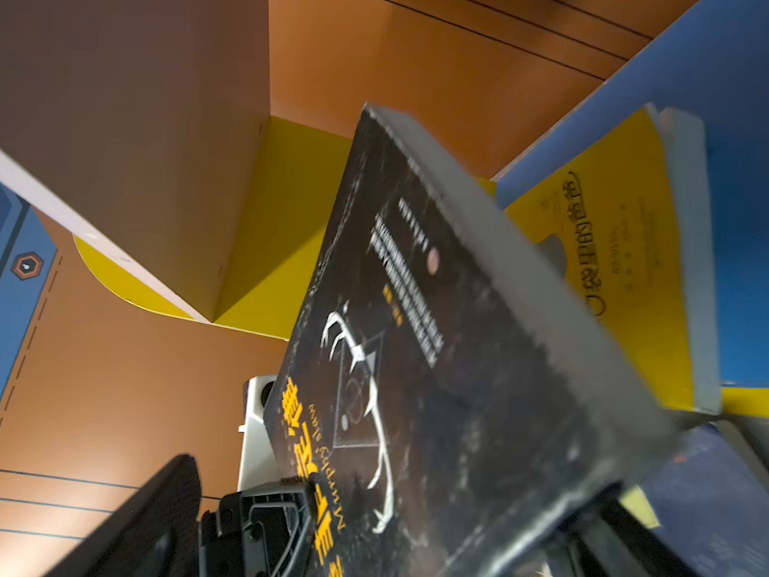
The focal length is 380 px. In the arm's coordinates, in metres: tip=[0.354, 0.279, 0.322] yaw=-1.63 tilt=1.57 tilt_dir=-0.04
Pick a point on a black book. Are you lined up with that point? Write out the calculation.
Black book: pixel (463, 413)
Going straight down, the gripper lands at: (447, 489)
Gap right in the image ≈ 0.018 m
Gap up in the image ≈ 0.007 m
Image right, in the arm's axes = (cos(yaw), sin(yaw)) = (cos(-1.63), sin(-1.63)) = (-0.059, -0.998)
Image up, in the arm's axes = (-sin(yaw), cos(yaw)) = (0.998, -0.059)
Move = gap right · image right + gap up · image up = 0.018 · (-0.059, -0.998) + 0.007 · (0.998, -0.059) = (0.006, -0.018) m
Target = tip + move = (0.354, 0.279) + (0.006, -0.018) = (0.360, 0.261) m
Length of the move = √(0.006² + (-0.018)²) = 0.019 m
Lined up (within 0.02 m)? 0.019 < 0.02, so yes
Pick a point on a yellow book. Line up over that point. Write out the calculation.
Yellow book: pixel (615, 218)
Going straight down, the gripper lands at: (447, 489)
Gap right in the image ≈ 0.044 m
Gap up in the image ≈ 0.144 m
Image right, in the arm's axes = (cos(yaw), sin(yaw)) = (cos(-1.63), sin(-1.63)) = (-0.059, -0.998)
Image up, in the arm's axes = (-sin(yaw), cos(yaw)) = (0.998, -0.059)
Move = gap right · image right + gap up · image up = 0.044 · (-0.059, -0.998) + 0.144 · (0.998, -0.059) = (0.141, -0.052) m
Target = tip + move = (0.354, 0.279) + (0.141, -0.052) = (0.495, 0.227) m
Length of the move = √(0.141² + (-0.052)²) = 0.150 m
Lined up to begin with (within 0.02 m)? 0.150 ≥ 0.02, so no
